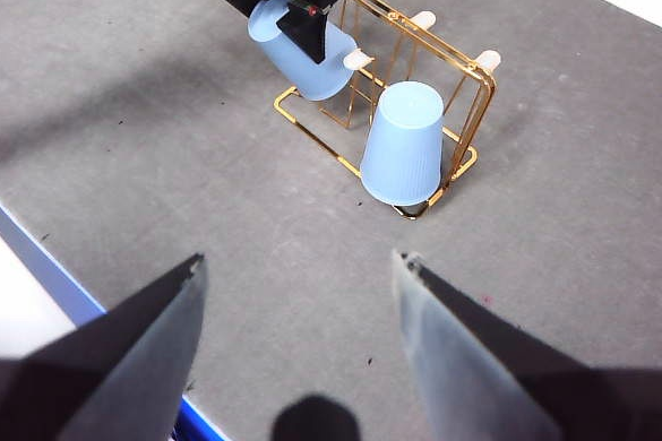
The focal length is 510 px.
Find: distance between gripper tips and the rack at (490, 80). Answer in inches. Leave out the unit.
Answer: 12.9
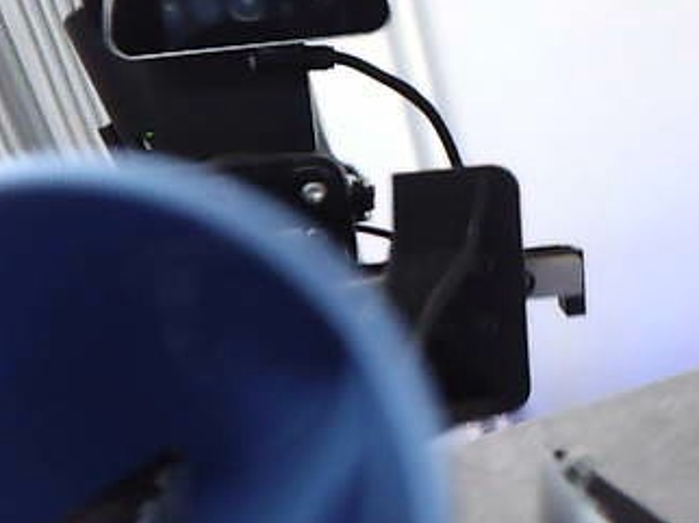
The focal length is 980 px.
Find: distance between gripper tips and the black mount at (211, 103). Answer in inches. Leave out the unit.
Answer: 6.0
